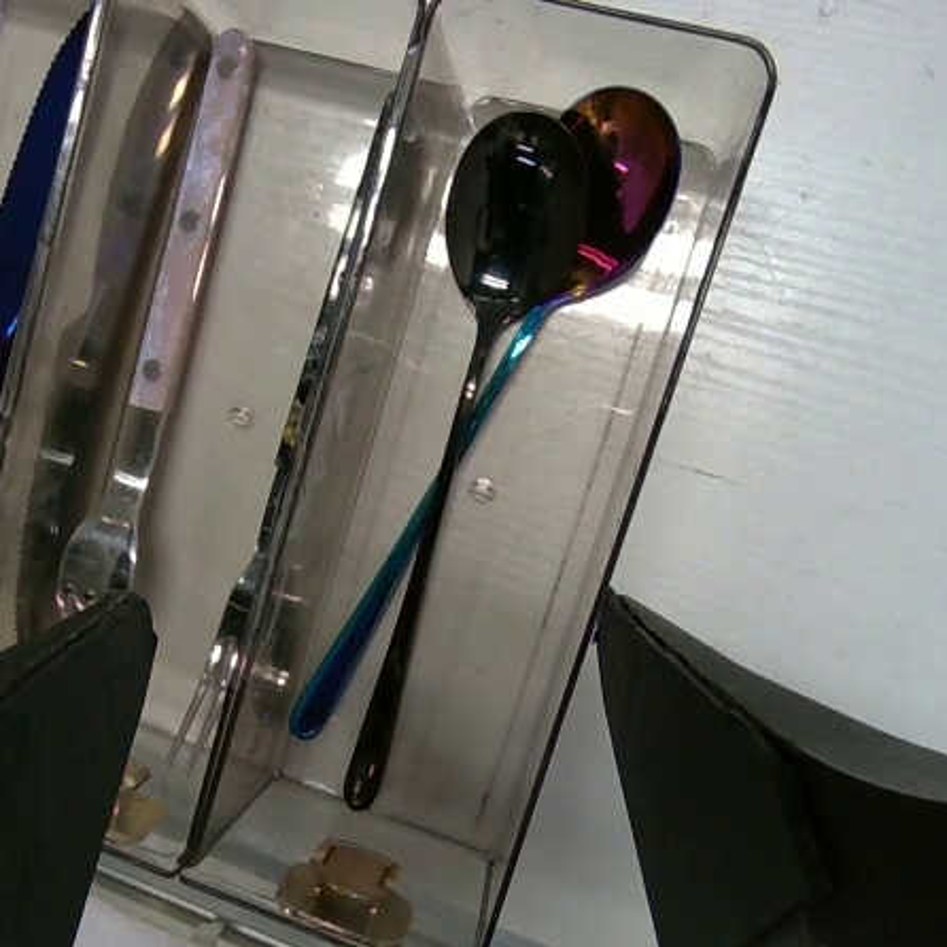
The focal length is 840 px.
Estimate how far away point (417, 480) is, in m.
0.26
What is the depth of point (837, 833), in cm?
6.8
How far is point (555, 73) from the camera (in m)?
0.21
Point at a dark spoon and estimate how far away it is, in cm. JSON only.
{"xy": [519, 192], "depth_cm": 21.3}
